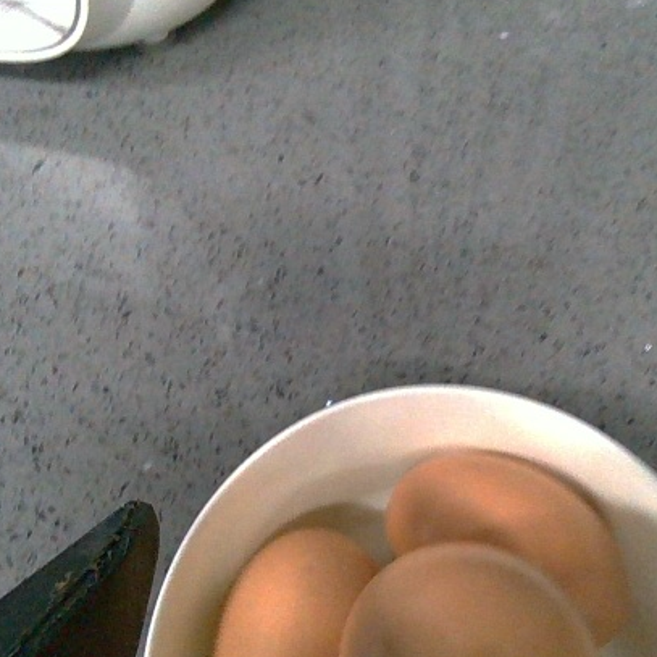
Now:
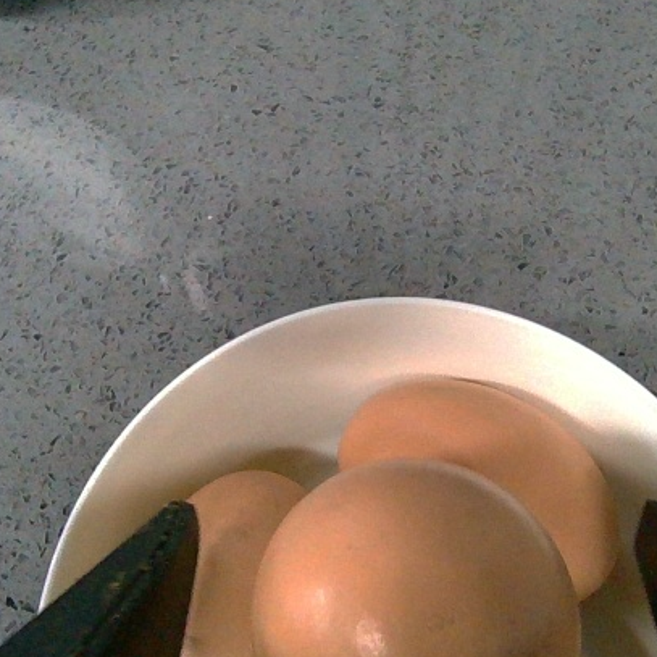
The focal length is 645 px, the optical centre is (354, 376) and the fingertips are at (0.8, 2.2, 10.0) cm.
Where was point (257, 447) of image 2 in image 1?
[312, 505]
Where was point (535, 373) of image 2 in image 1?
[553, 448]
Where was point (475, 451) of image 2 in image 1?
[504, 520]
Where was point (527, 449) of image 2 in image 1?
[549, 519]
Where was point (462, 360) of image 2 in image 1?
[493, 439]
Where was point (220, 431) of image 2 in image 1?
[279, 496]
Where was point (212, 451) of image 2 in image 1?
[273, 513]
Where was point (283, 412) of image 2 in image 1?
[333, 477]
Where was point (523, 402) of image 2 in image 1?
[543, 473]
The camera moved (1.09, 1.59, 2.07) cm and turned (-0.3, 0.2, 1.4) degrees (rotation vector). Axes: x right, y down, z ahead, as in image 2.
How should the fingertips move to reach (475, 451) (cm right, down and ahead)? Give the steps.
Match in image 1: (504, 520)
Lens distortion: small
Without the rotation = (504, 520) rotated by (0.3, -0.2, -1.4) degrees = (505, 513)
Shift in y = 513 - 451 = 62 px
Pixels from centre = 513 - 376 = 137 px
Depth = (focal length · move down - pixels from centre · move ahead) / shift = (645 · 1.59 - 137 · 2.07) / 62 = (1025.55 - 283.59) / 62 = 741.96 / 62 = 12.0 cm
Right of the camera = (x - centre x) · depth / focal length = (475 - 354) · 12.0 / 645 = 2.3 cm
Down from the camera = (y - centre y) · depth / focal length = (451 - 376) · 12.0 / 645 = 1.4 cm
From the fingertips = (right, down, depth) - fingertips = (2.3, 1.4, 12.0) - (0.8, 2.2, 10.0) = (1.5, -0.8, 2.0) cm
Would the fingertips close on that exact spot? no
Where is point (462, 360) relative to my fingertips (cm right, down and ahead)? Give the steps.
Match in image 1: (493, 439)
Lens distortion: small
Without the rotation = (493, 439) rotated by (0.3, -0.2, -1.4) degrees = (492, 432)
Shift in y = 432 - 360 = 72 px
Pixels from centre = 432 - 376 = 56 px
Depth = (focal length · move down - pixels from centre · move ahead) / shift = (645 · 1.59 - 56 · 2.07) / 72 = (1025.55 - 115.92) / 72 = 909.63 / 72 = 12.6 cm
Right of the camera = (x - centre x) · depth / focal length = (462 - 354) · 12.6 / 645 = 2.1 cm
Down from the camera = (y - centre y) · depth / focal length = (360 - 376) · 12.6 / 645 = -0.3 cm
From the fingertips = (right, down, depth) - fingertips = (2.1, -0.3, 12.6) - (0.8, 2.2, 10.0) = (1.3, -2.5, 2.6) cm
Would the fingertips close on that exact spot? no
